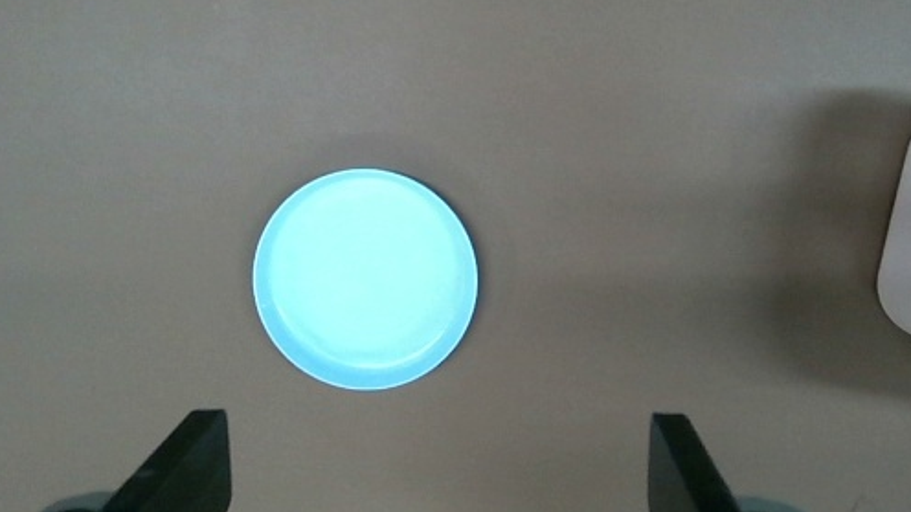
### Check whether the width of the blue plate at (364, 267) is under 4 inches. (yes/no)
No.

